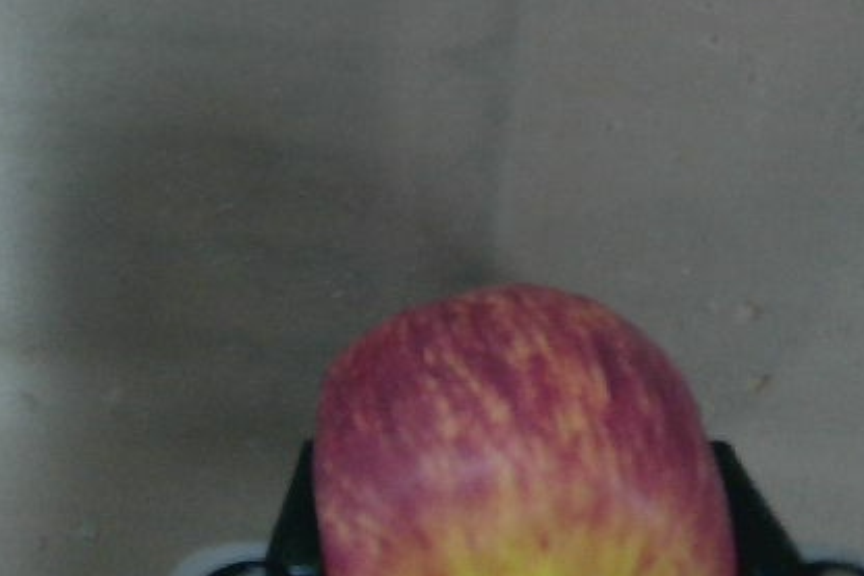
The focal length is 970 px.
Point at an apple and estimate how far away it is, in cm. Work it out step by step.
Position in the image: (524, 512)
Opposite edges: (314, 482), (719, 482)
Span in pixels = 719 - 314 = 405 px
True span: about 5.0 cm
Depth = focal length * true span / span in pixels = 970 * 5.0 / 405 = 12.0 cm
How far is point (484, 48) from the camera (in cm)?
16.9
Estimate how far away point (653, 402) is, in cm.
12.2
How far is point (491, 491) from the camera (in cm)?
11.1
